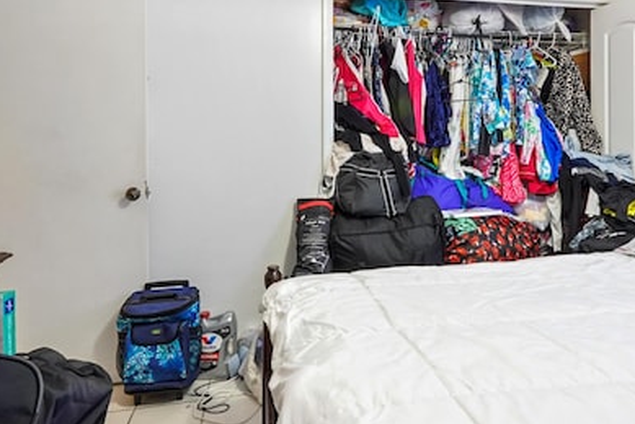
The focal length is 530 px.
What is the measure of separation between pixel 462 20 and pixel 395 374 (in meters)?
2.67

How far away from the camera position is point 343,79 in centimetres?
289

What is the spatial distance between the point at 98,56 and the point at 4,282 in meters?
1.14

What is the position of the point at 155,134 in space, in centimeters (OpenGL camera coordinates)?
(-80, 39, -270)

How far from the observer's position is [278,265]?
283 centimetres

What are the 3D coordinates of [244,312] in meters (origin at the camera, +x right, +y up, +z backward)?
(-0.38, -0.53, -2.83)

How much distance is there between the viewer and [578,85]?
3086mm

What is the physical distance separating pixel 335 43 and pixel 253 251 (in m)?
1.25

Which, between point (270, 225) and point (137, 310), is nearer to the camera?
point (137, 310)

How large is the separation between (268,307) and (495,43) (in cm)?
243

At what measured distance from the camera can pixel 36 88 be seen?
8.26 ft

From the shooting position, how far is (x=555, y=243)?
3.04 metres

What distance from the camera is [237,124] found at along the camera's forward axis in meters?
2.75

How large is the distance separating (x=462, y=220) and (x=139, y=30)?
1.89m

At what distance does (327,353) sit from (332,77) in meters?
2.01

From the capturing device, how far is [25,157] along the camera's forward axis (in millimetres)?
2536

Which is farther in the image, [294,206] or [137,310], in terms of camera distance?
[294,206]

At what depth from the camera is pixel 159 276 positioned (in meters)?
2.75

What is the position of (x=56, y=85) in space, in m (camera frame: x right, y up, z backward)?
(-1.20, 0.59, -2.53)

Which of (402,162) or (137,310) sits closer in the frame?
(137,310)

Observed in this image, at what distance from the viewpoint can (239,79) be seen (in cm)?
273
